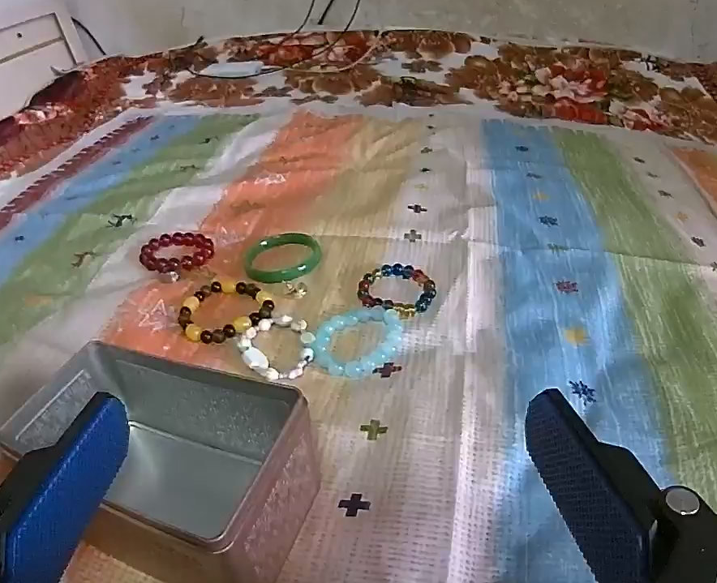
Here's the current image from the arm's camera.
1. Give the 3D distance separating the spot at [49, 23] and the spot at [387, 126]. (in millimeters) Format: JSON
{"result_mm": 1105}
2. What's the z-distance of the spot at [525, 511] from the camera? (in millimeters) Format: JSON
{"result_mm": 246}
3. In three-dimensional space, how far apart are the spot at [75, 380] and the spot at [10, 380]? (in millimeters) Format: JSON
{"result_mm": 125}
4. If I'm looking through this camera, how far away is the spot at [49, 23]? (in millimeters) Format: JSON
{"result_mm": 1076}
